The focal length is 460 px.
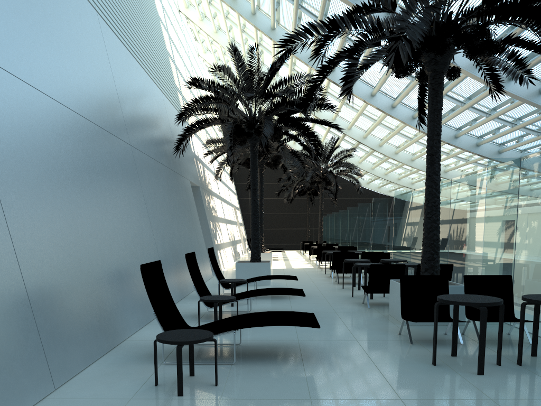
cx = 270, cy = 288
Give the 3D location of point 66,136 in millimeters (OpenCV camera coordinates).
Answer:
(-2677, -1998, 6054)

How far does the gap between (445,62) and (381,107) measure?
1202cm

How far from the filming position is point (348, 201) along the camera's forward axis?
37.7 meters

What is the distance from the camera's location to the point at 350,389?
4447 mm

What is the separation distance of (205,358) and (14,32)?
4.32 m

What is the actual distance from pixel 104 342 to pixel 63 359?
1090 mm

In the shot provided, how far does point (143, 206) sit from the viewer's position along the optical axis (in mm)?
9007

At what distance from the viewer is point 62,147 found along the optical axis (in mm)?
5828

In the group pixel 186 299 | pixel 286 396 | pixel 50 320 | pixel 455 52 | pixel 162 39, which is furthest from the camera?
pixel 162 39

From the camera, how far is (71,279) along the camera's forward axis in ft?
17.3

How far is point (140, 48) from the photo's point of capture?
12129mm

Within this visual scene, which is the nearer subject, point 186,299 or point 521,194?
point 521,194

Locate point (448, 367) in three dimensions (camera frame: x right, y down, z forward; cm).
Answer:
(201, 88, 518)

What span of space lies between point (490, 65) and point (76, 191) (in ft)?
25.2

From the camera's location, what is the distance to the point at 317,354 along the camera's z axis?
5733 millimetres

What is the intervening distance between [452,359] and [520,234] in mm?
2943

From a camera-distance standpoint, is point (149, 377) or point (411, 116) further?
point (411, 116)

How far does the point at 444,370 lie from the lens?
505cm

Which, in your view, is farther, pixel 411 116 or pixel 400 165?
pixel 400 165

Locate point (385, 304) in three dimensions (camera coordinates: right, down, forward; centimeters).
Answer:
(243, 32, 968)

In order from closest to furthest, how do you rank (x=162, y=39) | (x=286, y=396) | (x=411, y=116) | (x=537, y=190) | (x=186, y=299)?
(x=286, y=396)
(x=537, y=190)
(x=186, y=299)
(x=162, y=39)
(x=411, y=116)

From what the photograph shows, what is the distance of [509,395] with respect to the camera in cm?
429

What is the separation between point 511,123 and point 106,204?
48.4ft
